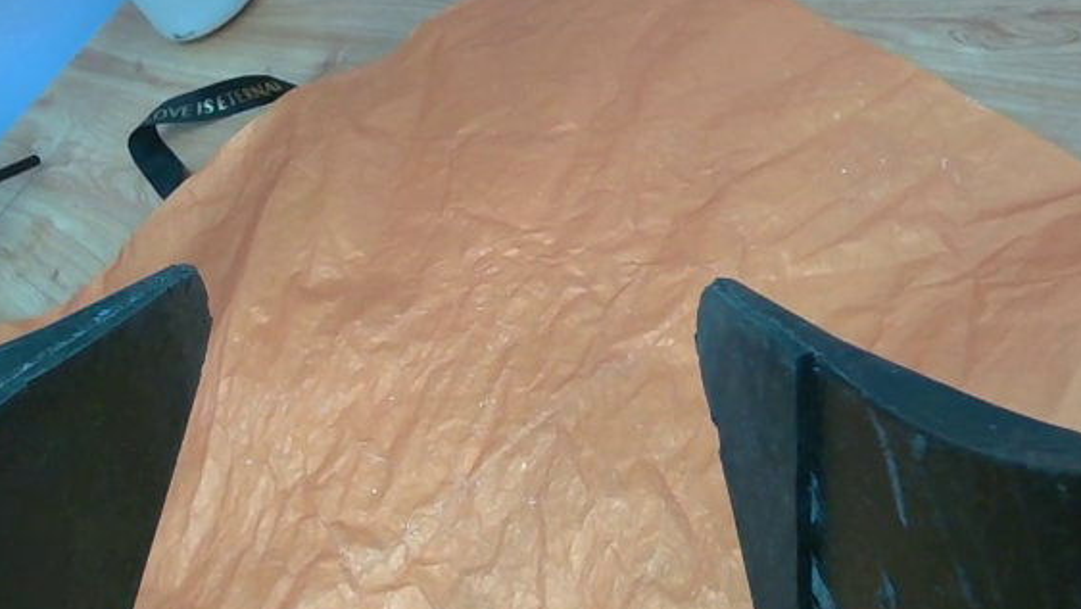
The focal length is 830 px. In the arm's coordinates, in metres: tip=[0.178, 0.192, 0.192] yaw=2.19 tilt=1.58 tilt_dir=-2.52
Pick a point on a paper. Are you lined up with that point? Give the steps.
Paper: at (628, 135)
Spot straight below the gripper: (682, 556)
Gap right in the picture ≈ 0.001 m
Gap up in the picture ≈ 0.194 m
Picture right, in the arm's axes = (cos(yaw), sin(yaw)) = (cos(2.19), sin(2.19)) = (-0.580, 0.814)
Picture up, in the arm's axes = (-sin(yaw), cos(yaw)) = (-0.814, -0.580)
Move = gap right * picture right + gap up * picture up = 0.001 * (-0.580, 0.814) + 0.194 * (-0.814, -0.580) = (-0.158, -0.112) m
Target = tip + move = (0.178, 0.192) + (-0.158, -0.112) = (0.020, 0.080) m
Distance to move = sqrt((-0.158)^2 + (-0.112)^2) = 0.194 m
Lined up (within 0.02 m)? 0.194 >= 0.02, so no
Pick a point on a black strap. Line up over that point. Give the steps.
Black strap: at (237, 95)
Spot straight below the gripper: (682, 556)
Gap right in the picture ≈ -0.255 m
Gap up in the picture ≈ 0.326 m
Picture right, in the arm's axes = (cos(yaw), sin(yaw)) = (cos(2.19), sin(2.19)) = (-0.580, 0.814)
Picture up, in the arm's axes = (-sin(yaw), cos(yaw)) = (-0.814, -0.580)
Move = gap right * picture right + gap up * picture up = -0.255 * (-0.580, 0.814) + 0.326 * (-0.814, -0.580) = (-0.117, -0.397) m
Target = tip + move = (0.178, 0.192) + (-0.117, -0.397) = (0.061, -0.205) m
Distance to move = sqrt((-0.117)^2 + (-0.397)^2) = 0.414 m
Lined up before moving (within 0.02 m)? 0.414 >= 0.02, so no
